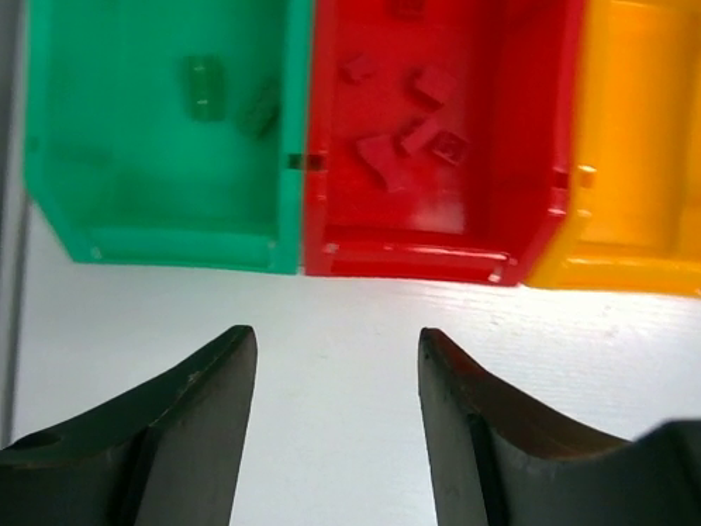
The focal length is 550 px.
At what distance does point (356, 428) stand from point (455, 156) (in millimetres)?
172

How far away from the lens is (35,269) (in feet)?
1.05

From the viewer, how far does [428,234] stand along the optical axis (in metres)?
0.31

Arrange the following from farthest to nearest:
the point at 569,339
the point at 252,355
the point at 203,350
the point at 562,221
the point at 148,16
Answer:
the point at 569,339 → the point at 148,16 → the point at 562,221 → the point at 252,355 → the point at 203,350

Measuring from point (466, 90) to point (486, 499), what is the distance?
283mm

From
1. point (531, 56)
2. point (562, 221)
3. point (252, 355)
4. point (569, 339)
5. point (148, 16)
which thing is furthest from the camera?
point (569, 339)

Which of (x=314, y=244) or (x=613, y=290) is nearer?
(x=314, y=244)

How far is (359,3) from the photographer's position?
0.31 meters

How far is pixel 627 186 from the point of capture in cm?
32.4

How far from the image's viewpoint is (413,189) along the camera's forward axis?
31.7 cm

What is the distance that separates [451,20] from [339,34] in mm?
64

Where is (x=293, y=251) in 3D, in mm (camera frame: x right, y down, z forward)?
(-28, -6, 272)

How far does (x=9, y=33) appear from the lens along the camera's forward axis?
1.224ft

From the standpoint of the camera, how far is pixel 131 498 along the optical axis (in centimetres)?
7.1

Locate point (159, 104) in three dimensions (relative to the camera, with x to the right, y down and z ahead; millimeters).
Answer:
(-107, -89, 311)

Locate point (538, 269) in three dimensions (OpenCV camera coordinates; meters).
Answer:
(0.096, 0.003, 0.280)

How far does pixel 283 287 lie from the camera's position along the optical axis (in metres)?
0.33

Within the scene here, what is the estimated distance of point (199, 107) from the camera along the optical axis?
30.7cm

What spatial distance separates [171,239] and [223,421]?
0.18m

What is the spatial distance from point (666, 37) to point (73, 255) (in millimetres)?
351

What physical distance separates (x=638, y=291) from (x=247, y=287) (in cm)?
21.9

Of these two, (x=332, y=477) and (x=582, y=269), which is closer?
(x=582, y=269)

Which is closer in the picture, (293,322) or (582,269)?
(582,269)
